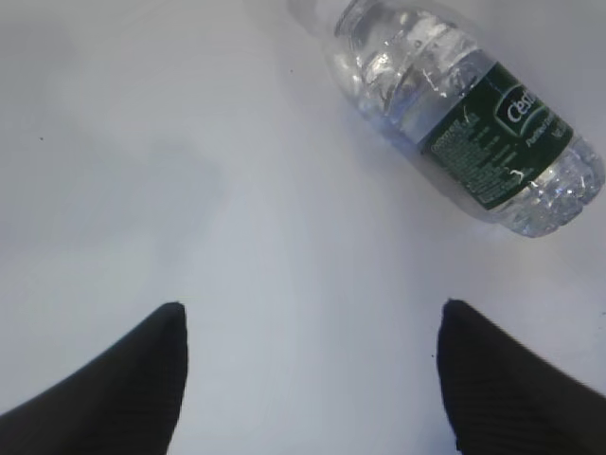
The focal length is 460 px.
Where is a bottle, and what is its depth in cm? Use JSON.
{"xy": [465, 123], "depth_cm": 23.3}
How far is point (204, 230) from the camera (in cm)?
29.2
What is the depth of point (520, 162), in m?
0.230
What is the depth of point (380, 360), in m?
0.288
